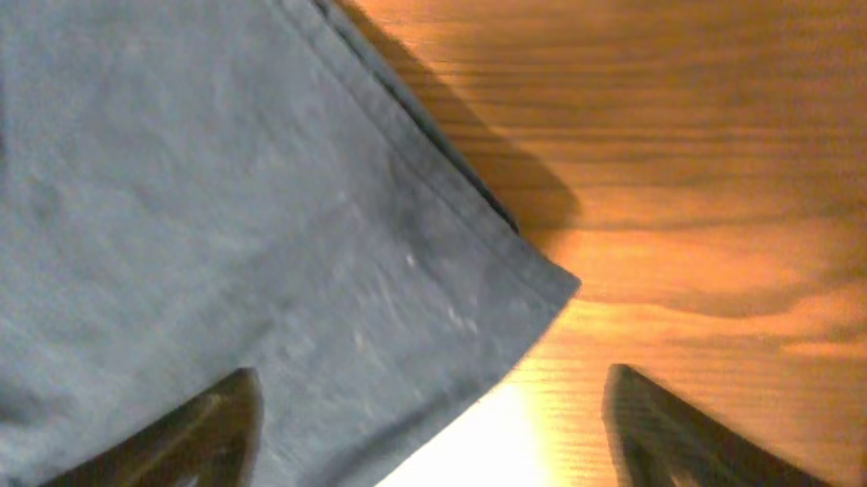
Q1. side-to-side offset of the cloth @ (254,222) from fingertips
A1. Left 7.5 centimetres.

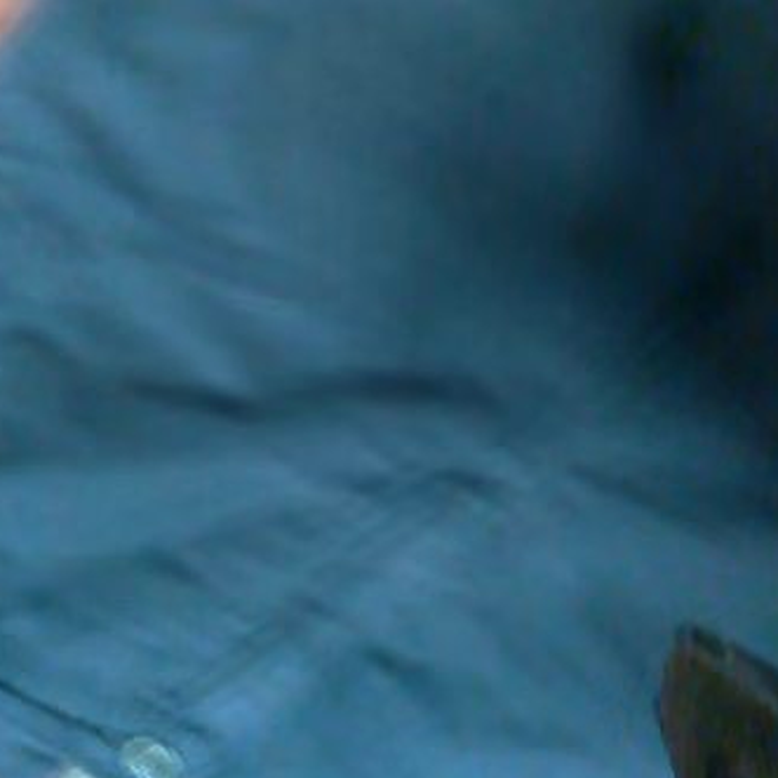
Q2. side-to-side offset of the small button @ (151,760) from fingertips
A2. Left 4.8 centimetres.

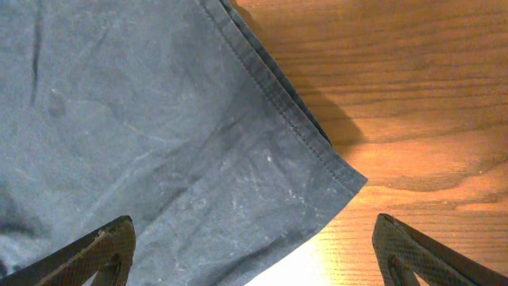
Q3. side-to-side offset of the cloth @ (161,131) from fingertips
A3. Left 6.8 centimetres.

